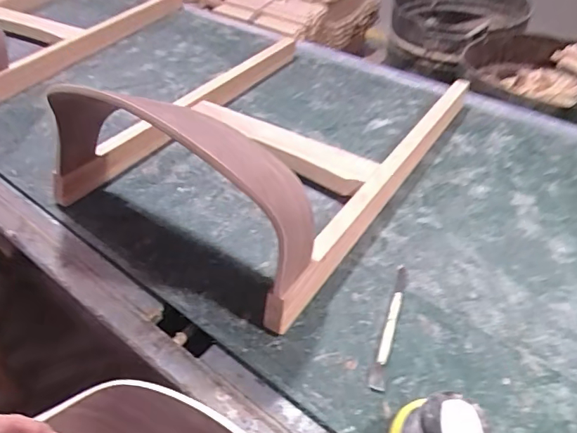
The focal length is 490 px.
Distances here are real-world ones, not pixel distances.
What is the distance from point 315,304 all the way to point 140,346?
0.836 ft

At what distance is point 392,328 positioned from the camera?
2.232 ft

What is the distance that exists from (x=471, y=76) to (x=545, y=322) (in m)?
1.32

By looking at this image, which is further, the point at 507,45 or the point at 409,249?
the point at 507,45

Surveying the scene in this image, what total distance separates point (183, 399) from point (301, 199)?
0.966 ft

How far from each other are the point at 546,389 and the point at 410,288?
0.21 metres

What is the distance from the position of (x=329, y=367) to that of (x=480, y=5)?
7.535ft

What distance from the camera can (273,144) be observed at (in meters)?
0.90

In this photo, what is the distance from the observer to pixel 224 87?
3.787 ft

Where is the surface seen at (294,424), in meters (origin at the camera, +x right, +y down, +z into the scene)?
(0.008, 0.254, 0.595)

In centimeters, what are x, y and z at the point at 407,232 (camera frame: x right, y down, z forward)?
(19.9, 2.6, 81.1)

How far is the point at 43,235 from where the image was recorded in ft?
2.79

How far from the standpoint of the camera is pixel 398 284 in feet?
2.39

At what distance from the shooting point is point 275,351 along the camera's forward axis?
663mm

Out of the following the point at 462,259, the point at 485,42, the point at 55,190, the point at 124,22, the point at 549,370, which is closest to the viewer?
the point at 549,370

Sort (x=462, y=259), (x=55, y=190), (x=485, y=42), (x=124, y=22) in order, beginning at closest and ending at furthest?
(x=462, y=259) < (x=55, y=190) < (x=124, y=22) < (x=485, y=42)

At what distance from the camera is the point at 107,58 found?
4.367 feet

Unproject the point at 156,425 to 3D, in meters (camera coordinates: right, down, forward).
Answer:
(-0.167, 0.264, 0.615)

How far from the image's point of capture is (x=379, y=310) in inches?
27.81

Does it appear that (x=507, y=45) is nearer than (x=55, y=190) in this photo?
No

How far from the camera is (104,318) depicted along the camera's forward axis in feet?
2.36

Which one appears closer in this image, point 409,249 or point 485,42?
point 409,249

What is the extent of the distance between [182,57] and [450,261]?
3.112 ft
